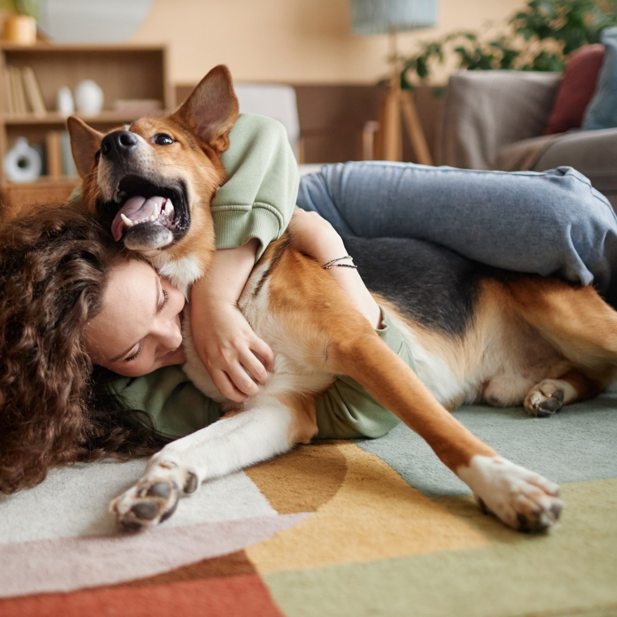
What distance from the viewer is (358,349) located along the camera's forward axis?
136 centimetres

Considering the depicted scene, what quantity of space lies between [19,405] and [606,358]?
1.59 meters

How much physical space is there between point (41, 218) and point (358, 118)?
496cm

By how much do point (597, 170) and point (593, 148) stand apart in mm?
108

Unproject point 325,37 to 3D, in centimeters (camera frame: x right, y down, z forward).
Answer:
(16, -251, 586)

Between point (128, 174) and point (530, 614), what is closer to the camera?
point (530, 614)

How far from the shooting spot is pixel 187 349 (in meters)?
1.58

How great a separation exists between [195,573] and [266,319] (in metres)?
0.67

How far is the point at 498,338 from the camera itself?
1.97 m

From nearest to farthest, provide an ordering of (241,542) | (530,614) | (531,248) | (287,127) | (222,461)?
(530,614) → (241,542) → (222,461) → (531,248) → (287,127)

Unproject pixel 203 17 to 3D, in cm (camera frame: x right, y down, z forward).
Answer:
(-94, -263, 570)

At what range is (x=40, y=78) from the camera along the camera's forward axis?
542 centimetres

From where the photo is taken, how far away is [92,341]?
1.39 m

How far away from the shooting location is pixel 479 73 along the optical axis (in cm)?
390

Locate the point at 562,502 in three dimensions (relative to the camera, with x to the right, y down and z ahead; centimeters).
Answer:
(42, 32, 104)

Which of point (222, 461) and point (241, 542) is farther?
point (222, 461)

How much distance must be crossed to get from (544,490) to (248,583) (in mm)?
508

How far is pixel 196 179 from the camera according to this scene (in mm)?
1606

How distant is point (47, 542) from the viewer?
1.06 metres

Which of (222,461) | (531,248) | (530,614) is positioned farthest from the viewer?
(531,248)

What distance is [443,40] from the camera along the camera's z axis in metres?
4.99

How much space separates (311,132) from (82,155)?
434 centimetres

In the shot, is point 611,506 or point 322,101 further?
point 322,101
